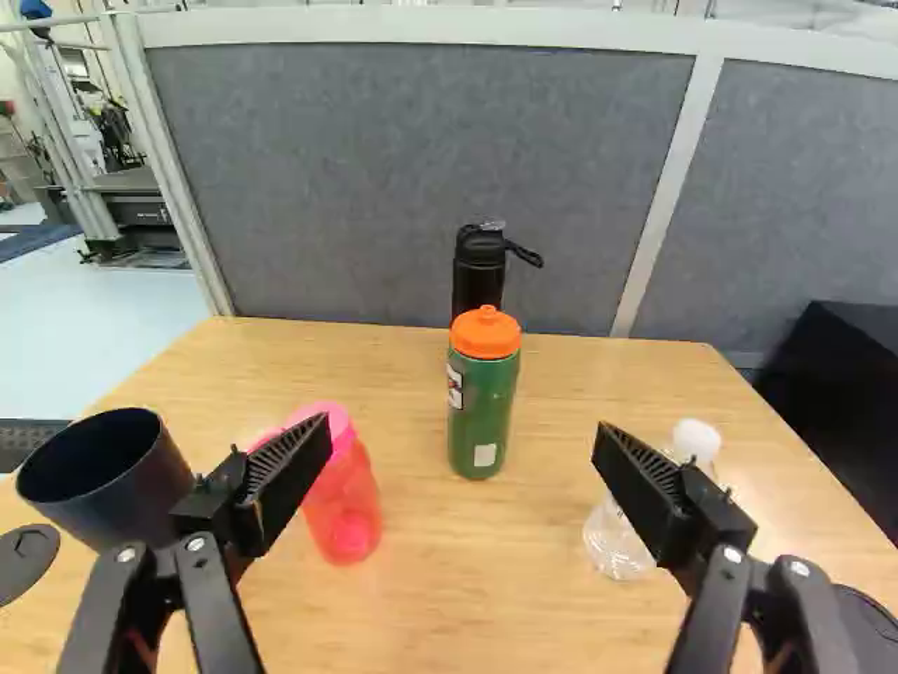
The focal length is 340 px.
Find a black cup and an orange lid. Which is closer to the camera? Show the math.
Black cup: pixel (101, 497), depth: about 21.6 cm
Orange lid: pixel (481, 333), depth: about 30.7 cm
Compare the depths: 21.6 < 30.7
Closer: black cup
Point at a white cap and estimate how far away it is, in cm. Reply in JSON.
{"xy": [696, 438], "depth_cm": 22.7}
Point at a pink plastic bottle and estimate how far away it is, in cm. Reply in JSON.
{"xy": [341, 506], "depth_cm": 28.2}
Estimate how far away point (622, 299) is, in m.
0.667
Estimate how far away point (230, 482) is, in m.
0.117
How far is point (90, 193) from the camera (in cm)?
225.0
